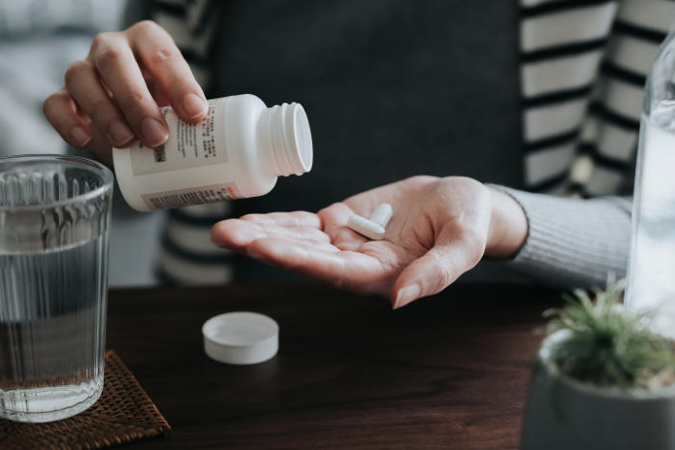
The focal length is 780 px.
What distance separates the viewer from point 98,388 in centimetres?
53

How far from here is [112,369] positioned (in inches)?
22.7

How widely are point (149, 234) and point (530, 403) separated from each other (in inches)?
51.1

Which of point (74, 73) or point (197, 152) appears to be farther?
point (74, 73)

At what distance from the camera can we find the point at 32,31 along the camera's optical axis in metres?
1.49

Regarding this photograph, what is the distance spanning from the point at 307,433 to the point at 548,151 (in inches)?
25.3

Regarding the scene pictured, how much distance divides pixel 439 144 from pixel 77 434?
702 mm

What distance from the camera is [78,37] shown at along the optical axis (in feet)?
5.03

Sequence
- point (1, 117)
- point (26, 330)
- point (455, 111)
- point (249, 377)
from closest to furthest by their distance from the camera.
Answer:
point (26, 330), point (249, 377), point (455, 111), point (1, 117)

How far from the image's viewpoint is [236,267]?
1.20 m

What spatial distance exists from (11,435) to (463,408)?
0.98 ft

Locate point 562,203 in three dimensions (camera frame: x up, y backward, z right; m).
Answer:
(0.02, -0.82, 0.23)

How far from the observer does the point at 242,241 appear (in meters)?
0.54

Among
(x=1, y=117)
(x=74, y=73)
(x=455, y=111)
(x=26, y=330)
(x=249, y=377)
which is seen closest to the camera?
(x=26, y=330)

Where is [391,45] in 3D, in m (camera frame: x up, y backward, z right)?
(0.24, -1.06, 0.07)

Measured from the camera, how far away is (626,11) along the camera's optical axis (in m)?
0.96

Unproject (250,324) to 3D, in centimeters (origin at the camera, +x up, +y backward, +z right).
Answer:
(-8, -64, -7)

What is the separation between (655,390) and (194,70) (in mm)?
857

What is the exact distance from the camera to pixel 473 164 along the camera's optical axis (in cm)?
108

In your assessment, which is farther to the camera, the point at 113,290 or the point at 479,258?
the point at 113,290

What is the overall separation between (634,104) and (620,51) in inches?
2.7

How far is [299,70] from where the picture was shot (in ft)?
3.54

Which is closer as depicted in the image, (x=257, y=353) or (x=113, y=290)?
(x=257, y=353)
